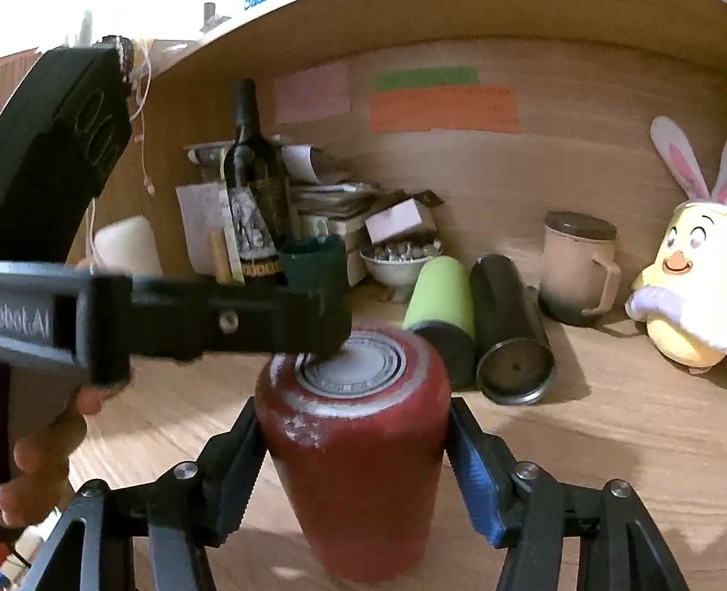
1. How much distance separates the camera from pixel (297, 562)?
5.5 in or so.
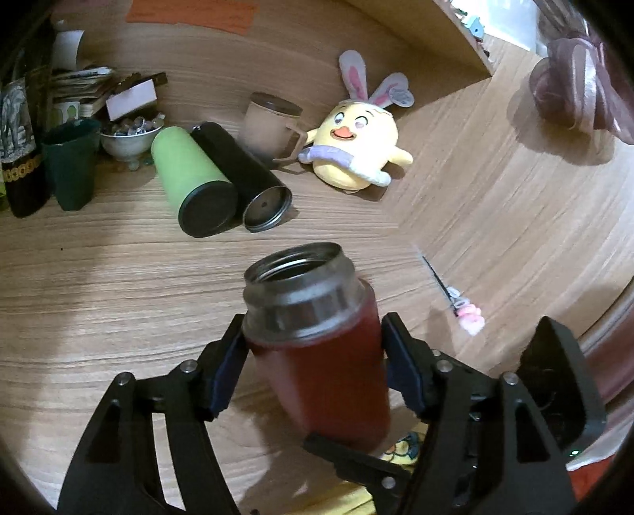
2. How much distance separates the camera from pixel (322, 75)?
14.7 in or so.
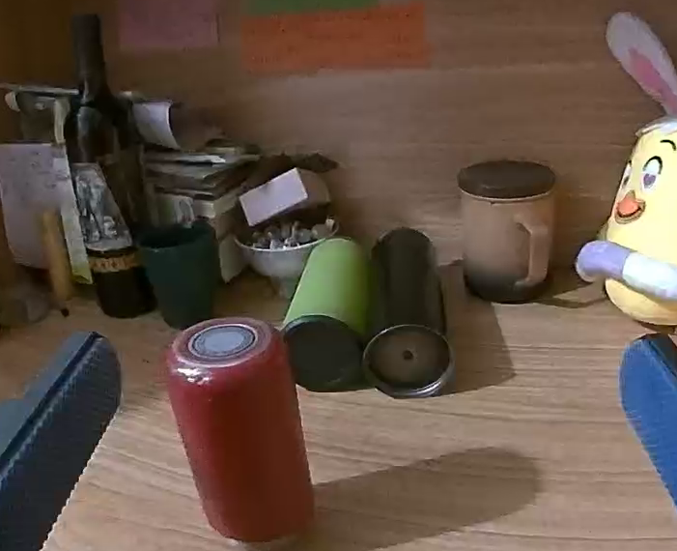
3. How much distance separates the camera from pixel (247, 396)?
10.2 in or so.
